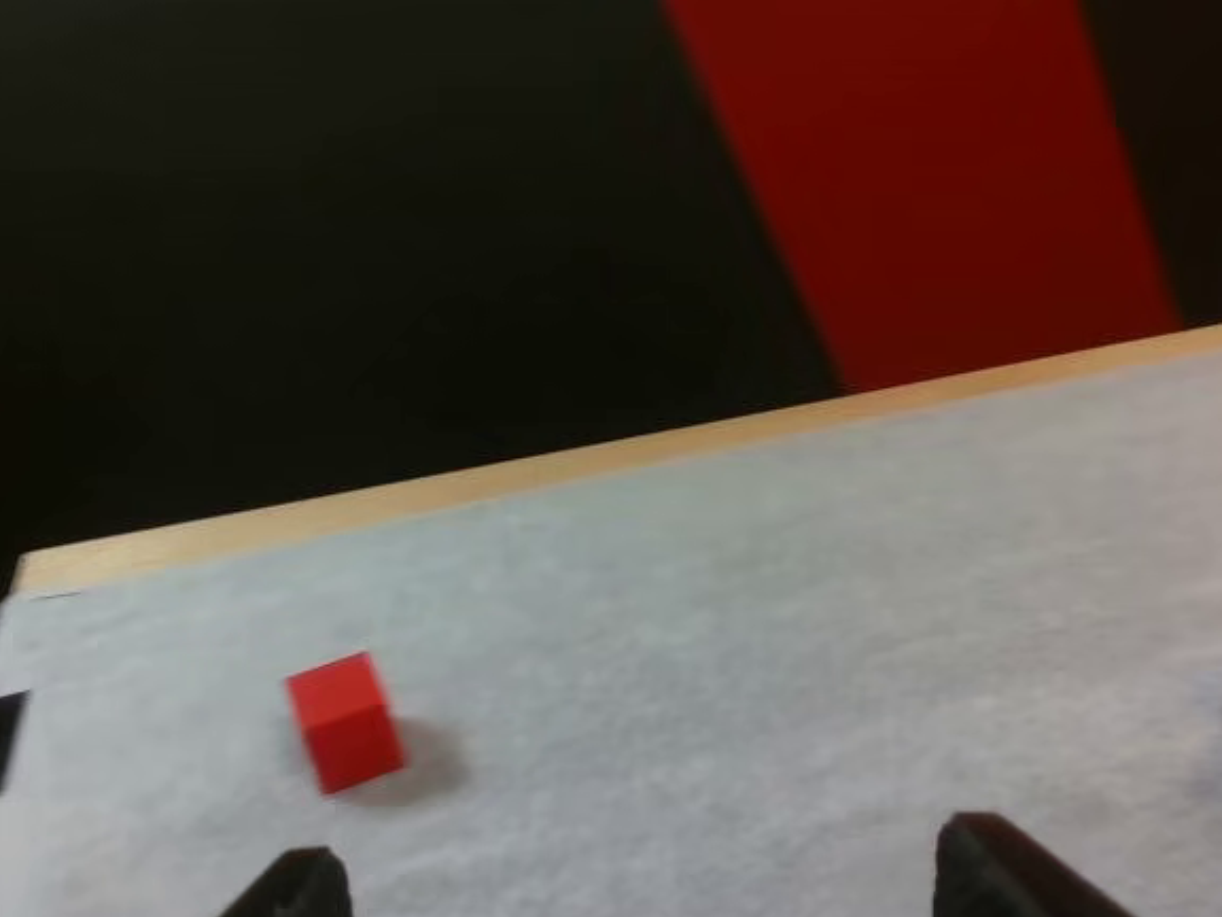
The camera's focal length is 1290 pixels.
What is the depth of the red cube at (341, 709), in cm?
53.1
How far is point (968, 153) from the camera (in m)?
1.056
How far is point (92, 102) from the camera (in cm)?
92.2
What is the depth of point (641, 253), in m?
1.030
